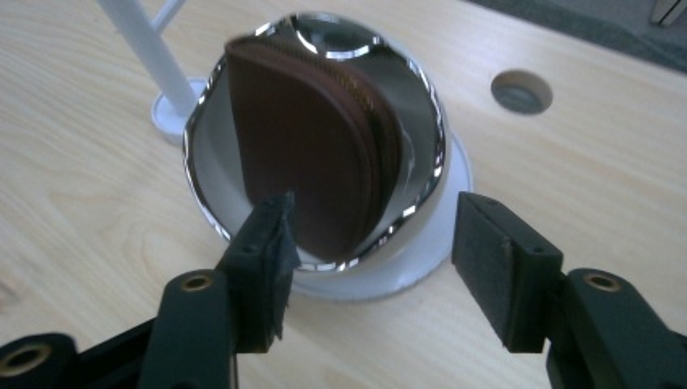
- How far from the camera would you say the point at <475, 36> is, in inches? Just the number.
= 12.4
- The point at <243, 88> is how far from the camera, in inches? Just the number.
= 6.2
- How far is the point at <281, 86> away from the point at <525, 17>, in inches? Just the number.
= 62.1
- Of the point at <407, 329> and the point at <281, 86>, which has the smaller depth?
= point at <281, 86>
